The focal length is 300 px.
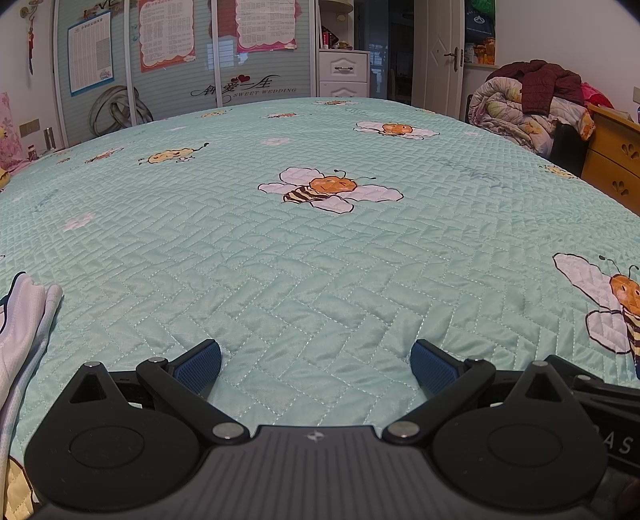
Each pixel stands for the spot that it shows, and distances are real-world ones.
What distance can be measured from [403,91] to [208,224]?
4562 millimetres

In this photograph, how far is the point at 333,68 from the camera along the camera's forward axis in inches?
69.31

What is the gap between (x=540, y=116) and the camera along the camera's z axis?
81.4 cm

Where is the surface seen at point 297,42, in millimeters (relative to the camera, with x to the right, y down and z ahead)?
(-129, -1577, 1610)

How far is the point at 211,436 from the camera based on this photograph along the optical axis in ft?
0.20

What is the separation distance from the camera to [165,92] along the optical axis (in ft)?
5.40

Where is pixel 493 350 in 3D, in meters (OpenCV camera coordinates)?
(0.091, 0.041, 0.130)

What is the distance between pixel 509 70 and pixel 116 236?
5.355 ft

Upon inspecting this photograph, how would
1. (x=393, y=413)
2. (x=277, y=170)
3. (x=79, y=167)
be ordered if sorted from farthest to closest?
(x=79, y=167) → (x=277, y=170) → (x=393, y=413)

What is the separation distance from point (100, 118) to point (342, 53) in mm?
1848

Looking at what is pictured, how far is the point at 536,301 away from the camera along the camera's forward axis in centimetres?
15.5

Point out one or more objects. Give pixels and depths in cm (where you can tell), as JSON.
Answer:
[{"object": "white clothes", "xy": [20, 320]}, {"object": "bee quilt", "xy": [320, 280], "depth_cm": 18.0}]

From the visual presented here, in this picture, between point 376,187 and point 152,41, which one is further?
point 152,41

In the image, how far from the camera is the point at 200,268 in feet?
0.63

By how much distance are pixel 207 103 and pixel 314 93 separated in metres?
0.77

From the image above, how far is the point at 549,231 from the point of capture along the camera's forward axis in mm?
232

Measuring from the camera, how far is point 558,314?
0.474ft

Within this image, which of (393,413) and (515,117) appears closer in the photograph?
(393,413)
